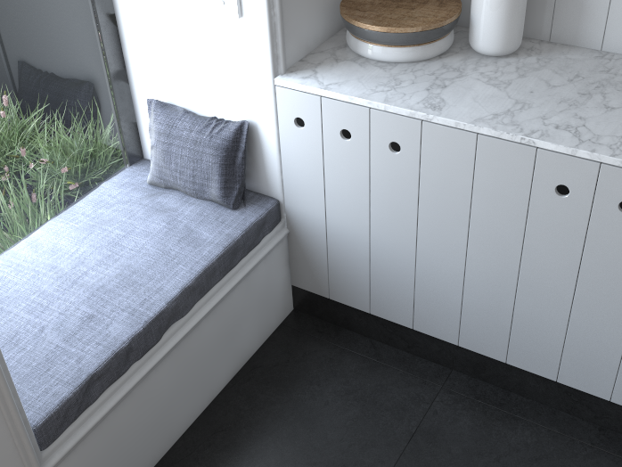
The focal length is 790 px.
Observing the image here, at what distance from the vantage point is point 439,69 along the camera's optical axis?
2226 millimetres

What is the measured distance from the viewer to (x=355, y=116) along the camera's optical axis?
7.04 feet

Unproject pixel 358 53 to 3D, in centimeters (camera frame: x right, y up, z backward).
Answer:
(14, 53, -231)

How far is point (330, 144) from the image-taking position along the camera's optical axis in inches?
88.6

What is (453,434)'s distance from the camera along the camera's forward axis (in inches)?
90.8

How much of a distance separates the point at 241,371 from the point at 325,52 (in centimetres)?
104

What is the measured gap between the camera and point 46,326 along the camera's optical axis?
206 cm

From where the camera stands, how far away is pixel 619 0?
2.17 meters

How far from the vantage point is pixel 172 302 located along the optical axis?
214 centimetres

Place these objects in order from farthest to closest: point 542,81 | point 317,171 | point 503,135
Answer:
point 317,171
point 542,81
point 503,135

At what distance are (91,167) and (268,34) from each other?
0.78 meters

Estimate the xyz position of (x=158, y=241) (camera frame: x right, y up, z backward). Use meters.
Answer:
(-0.45, -0.02, -2.32)

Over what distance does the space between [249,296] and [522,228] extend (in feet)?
2.88

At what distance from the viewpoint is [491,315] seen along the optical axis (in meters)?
2.28

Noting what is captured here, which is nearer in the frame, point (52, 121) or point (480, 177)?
point (480, 177)

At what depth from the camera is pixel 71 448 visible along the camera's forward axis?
74.8 inches

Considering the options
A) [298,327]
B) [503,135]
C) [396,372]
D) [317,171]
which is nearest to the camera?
[503,135]

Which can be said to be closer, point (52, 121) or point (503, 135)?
point (503, 135)

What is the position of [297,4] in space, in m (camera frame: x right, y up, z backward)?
(-0.04, 0.65, -2.22)

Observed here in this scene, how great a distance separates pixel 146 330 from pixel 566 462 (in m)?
1.22

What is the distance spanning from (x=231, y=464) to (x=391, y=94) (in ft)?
3.72

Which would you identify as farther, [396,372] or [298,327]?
[298,327]

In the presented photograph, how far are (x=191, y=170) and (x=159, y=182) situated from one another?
149 mm
